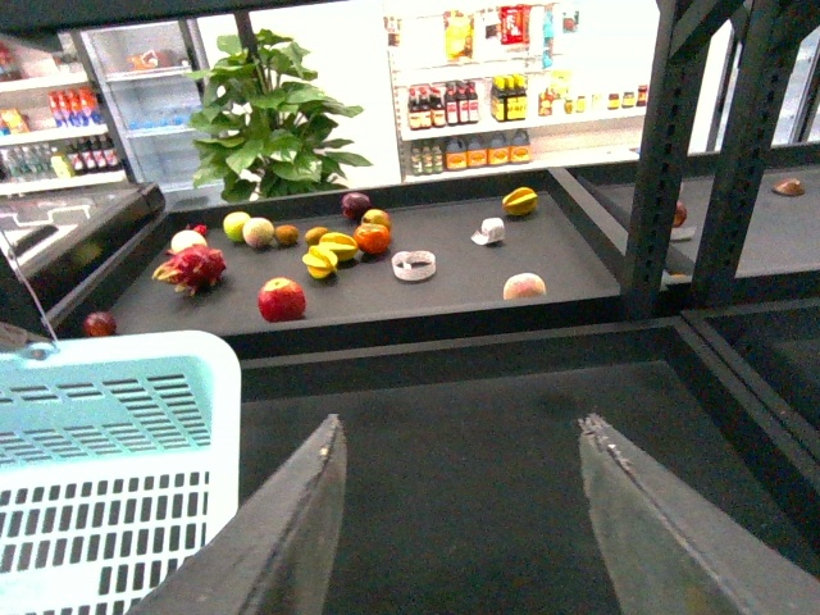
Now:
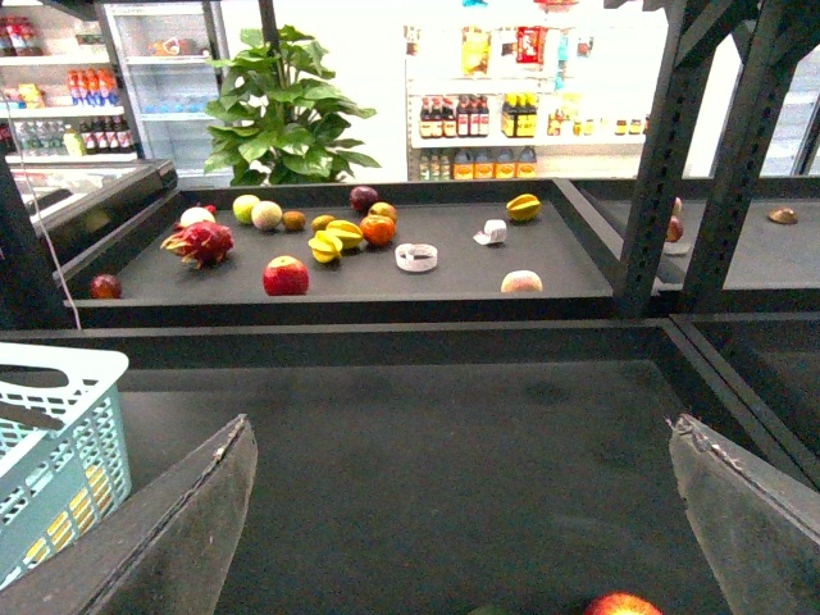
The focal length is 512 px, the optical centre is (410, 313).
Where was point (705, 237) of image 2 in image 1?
[713, 229]
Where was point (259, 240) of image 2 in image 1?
[252, 259]
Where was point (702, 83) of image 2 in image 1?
[700, 73]
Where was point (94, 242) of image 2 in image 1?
[84, 278]
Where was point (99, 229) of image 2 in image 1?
[89, 264]
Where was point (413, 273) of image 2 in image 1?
[412, 283]
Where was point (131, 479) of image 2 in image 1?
hidden
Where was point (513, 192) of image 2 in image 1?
[508, 186]
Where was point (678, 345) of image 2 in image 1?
[692, 344]
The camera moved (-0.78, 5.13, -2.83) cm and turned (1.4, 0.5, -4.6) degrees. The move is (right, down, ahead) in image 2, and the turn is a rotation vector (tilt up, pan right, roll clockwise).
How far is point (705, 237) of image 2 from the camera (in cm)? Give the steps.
Match in image 1: (713, 229)
Lens distortion: small
Corrected for the turn = (713, 229) rotated by (-1.4, -0.5, 4.6) degrees = (711, 266)
Shift in y = 266 - 237 = 29 px
Pixels from centre = 266 - 313 = -47 px
Depth = (focal length · move down - pixels from centre · move ahead) / shift = (512 · 5.13 - (-47) · (-2.83)) / 29 = (2626.56 - 133.01) / 29 = 2493.55 / 29 = 86.0 cm
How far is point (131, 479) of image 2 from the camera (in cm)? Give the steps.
Match in image 1: hidden, so can't triangulate
Depth by eye ≈ 64.9 cm
